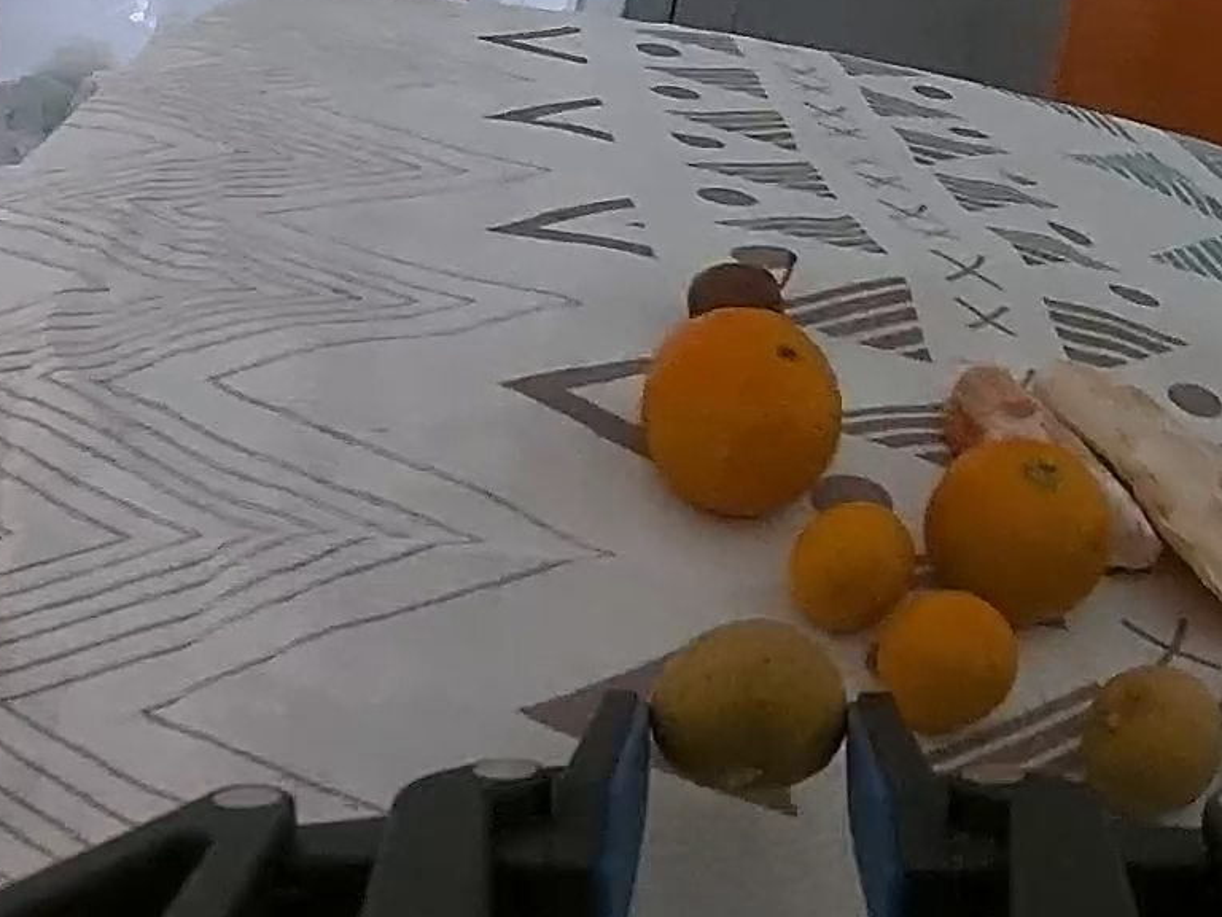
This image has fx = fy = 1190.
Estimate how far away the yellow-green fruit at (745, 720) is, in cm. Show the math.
Real span: about 2.3 cm
Edge pixels: (727, 794), (770, 619)
Apparent span = sqrt((770 - 727)^2 + (794 - 619)^2) = 180 px
Depth = focal length * real span / apparent span = 1190 * 2.3 / 180 = 15.2 cm
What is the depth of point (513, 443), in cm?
24.3
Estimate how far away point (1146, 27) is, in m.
0.738
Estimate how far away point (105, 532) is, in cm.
19.3
